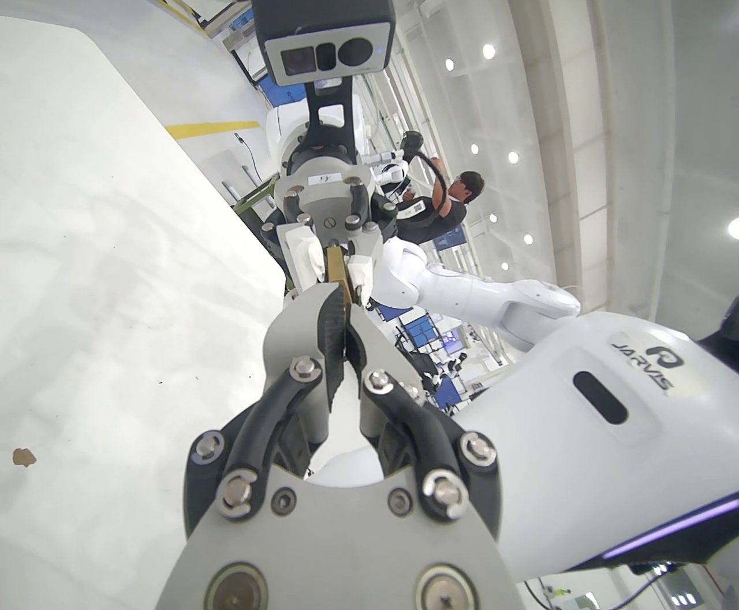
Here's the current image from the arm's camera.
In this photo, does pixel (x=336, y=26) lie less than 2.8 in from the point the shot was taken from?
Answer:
No
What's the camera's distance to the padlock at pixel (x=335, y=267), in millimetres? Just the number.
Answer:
139
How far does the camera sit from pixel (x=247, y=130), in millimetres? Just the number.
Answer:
3453
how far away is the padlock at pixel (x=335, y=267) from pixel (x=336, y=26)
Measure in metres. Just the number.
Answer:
0.111
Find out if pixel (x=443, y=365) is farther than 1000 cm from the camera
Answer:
No
